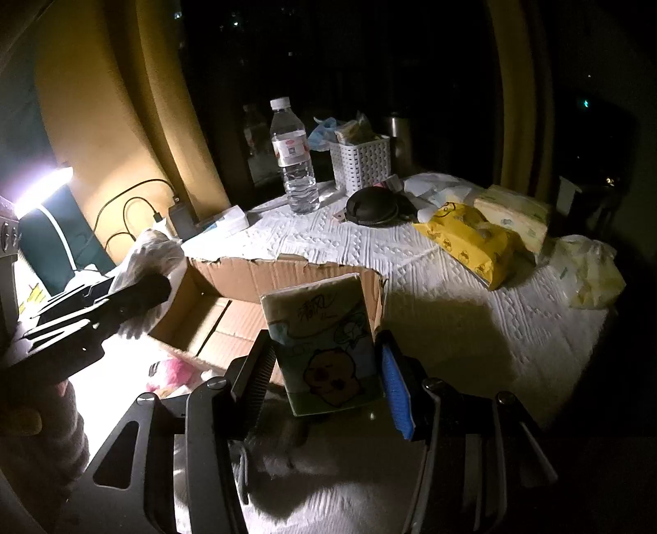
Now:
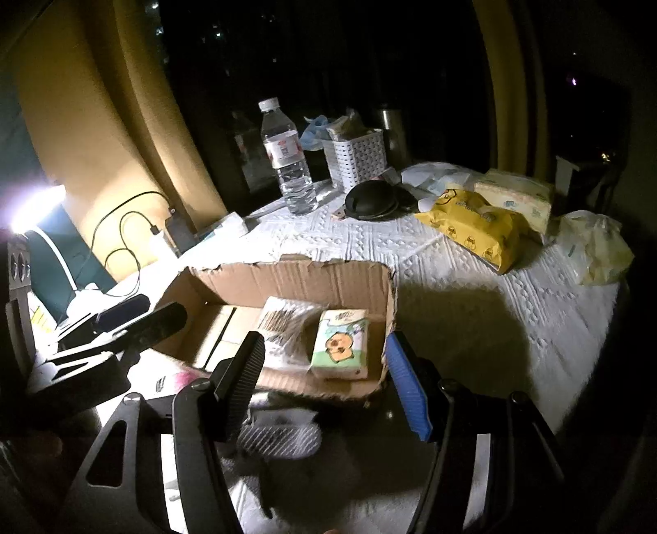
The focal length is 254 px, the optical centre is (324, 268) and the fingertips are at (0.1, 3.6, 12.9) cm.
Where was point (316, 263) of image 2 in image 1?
[312, 264]
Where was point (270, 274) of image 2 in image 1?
[267, 271]
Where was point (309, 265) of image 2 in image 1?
[305, 266]
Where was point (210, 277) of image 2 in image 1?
[208, 269]
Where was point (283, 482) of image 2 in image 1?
[266, 472]
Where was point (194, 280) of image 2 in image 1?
[192, 270]
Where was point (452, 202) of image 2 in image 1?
[450, 215]
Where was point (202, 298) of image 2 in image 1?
[199, 288]
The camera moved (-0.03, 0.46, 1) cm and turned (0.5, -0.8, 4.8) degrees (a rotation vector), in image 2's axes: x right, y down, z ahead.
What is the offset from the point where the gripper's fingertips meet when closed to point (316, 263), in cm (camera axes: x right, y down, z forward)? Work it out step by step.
Same point in image 1: (312, 264)
Lens distortion: small
With the camera's turn undone = (312, 264) rotated by (-0.5, 0.8, -4.8) degrees = (315, 267)
Disparity in y = 267 − 263 = 4 px, too small to triangulate
Depth by eye ≈ 24.7 cm
Right of the camera = (x − centre x) × depth / focal length = (316 − 324) × 24.7 / 254 = -0.8 cm
Down from the camera = (y − centre y) × depth / focal length = (263 − 268) × 24.7 / 254 = -0.5 cm
Offset = (right, down, depth) − fingertips = (-0.8, -0.5, 24.7) − (0.1, 3.6, 12.9) = (-0.9, -4.1, 11.8) cm
Is that point where the fingertips would close? no
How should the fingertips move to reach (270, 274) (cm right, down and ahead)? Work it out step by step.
Same point in image 1: (267, 271)
Lens distortion: small
With the camera's turn undone = (267, 271) rotated by (-0.5, 0.8, -4.8) degrees = (271, 278)
Disparity in y = 278 − 274 = 4 px, too small to triangulate
Depth by eye ≈ 27.1 cm
Right of the camera ≈ -5.9 cm
Down from the camera ≈ 0.7 cm
Offset = (right, down, depth) − fingertips = (-5.9, 0.7, 27.1) − (0.1, 3.6, 12.9) = (-6.0, -2.9, 14.2) cm
Is that point where the fingertips would close? no
